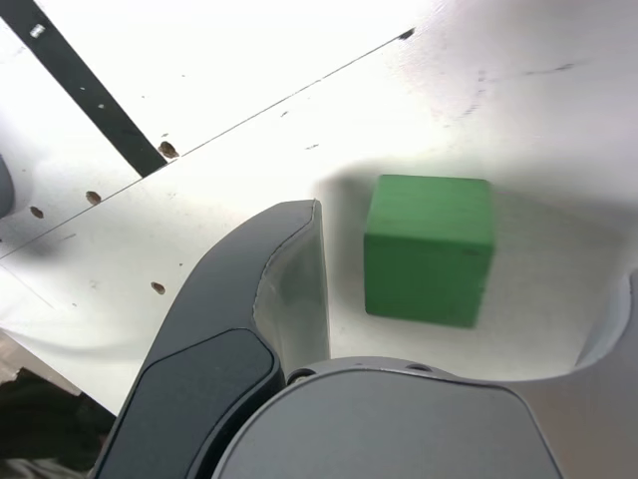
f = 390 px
Prompt: How far away from the viewer does the green cube at <429, 248> sit, in m?
Response: ~0.122 metres

Prompt: Camera-wise, the spot at <124, 91> or the spot at <99, 425>, which is closer?
Response: The spot at <124, 91>

Prompt: Find the depth of the spot at <118, 255>. (Unit: m)
Response: ~0.234 metres

Prompt: Say the depth of the spot at <253, 210>. (Unit: m)
Response: ~0.184 metres

Prompt: Find the depth of the spot at <266, 32>. (Unit: m)
Response: ~0.132 metres

